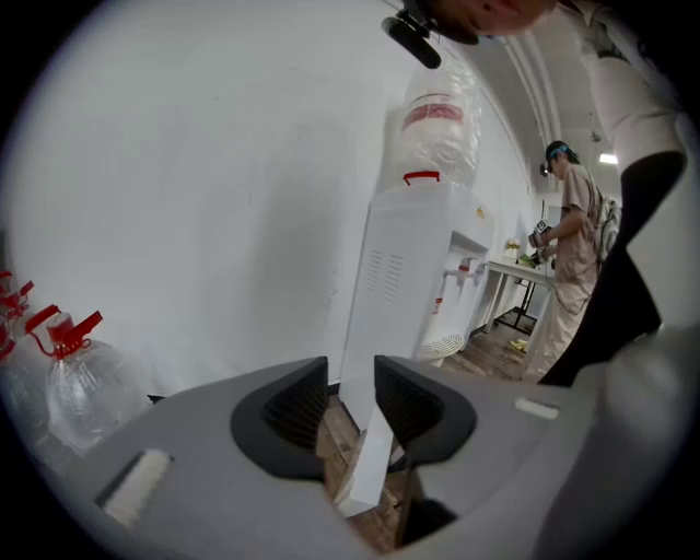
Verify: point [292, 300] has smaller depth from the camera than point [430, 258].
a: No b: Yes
a
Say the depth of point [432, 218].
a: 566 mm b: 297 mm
b
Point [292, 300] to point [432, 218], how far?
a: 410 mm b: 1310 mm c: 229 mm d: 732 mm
a
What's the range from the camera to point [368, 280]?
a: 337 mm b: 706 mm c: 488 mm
c
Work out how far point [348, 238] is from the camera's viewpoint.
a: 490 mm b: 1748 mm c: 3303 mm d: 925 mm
a
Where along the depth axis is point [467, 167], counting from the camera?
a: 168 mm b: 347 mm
b
